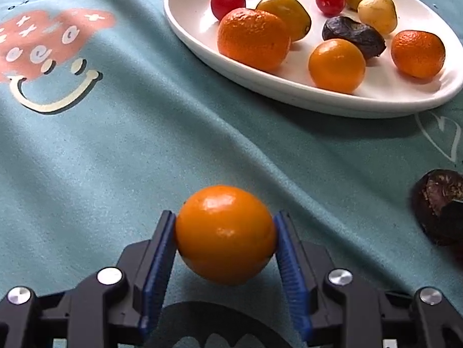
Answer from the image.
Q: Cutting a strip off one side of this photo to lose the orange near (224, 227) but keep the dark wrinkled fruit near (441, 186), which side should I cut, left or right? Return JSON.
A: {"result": "left"}
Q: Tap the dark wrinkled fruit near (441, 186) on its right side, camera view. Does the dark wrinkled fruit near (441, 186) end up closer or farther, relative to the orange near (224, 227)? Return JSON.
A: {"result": "closer"}
